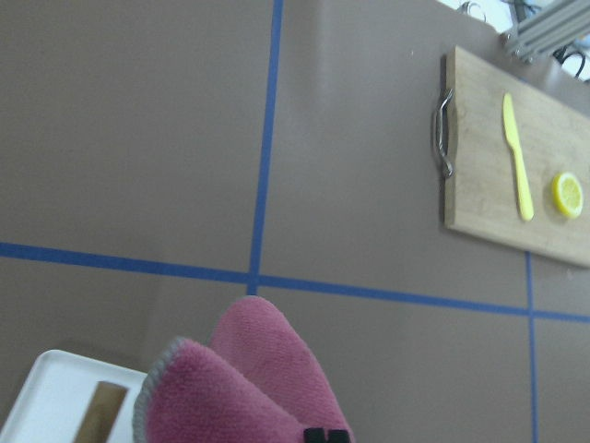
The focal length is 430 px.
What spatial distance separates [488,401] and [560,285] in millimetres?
238

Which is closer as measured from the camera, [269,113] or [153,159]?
[153,159]

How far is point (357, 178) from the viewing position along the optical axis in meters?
0.49

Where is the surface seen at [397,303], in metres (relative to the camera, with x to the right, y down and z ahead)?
(0.120, 0.093, 0.498)

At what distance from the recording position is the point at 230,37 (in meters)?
0.44

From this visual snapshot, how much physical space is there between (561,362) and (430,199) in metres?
0.35

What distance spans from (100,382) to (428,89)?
51.6cm

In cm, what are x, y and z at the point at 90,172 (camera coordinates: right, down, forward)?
(-16.9, -4.2, 35.4)

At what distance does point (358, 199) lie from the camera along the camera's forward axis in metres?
0.49

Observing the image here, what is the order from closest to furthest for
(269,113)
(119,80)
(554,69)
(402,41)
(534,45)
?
(119,80) → (269,113) → (402,41) → (534,45) → (554,69)

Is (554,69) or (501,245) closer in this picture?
(501,245)

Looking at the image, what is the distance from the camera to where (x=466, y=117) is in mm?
592

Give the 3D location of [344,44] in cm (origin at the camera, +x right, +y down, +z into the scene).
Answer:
(6.0, -21.8, 52.2)

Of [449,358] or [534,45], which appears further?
[534,45]

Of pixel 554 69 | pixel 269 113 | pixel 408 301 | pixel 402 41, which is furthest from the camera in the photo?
pixel 554 69

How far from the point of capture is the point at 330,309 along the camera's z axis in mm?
451

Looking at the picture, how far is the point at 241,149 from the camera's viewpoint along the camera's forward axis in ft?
1.40

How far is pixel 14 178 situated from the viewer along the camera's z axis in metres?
0.33

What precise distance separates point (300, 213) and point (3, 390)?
0.949ft

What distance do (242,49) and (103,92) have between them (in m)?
0.15

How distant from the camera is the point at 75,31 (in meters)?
0.36

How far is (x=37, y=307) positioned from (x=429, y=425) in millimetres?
431

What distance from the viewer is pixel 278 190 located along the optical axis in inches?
17.35
